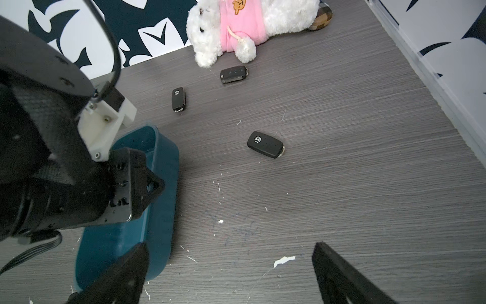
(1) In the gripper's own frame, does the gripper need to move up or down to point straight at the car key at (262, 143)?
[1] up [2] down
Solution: 2
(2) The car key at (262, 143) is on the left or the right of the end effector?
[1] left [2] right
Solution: 2
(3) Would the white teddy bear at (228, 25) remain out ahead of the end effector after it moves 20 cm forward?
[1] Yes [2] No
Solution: 1
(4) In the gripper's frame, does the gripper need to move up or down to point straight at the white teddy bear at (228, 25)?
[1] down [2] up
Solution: 2
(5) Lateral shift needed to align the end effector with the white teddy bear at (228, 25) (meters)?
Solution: 0.020 m left
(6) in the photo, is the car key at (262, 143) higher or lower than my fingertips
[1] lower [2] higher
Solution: 2
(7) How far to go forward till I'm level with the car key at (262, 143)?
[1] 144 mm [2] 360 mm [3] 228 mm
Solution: 3
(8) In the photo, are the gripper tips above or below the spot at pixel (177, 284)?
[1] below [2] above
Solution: 2
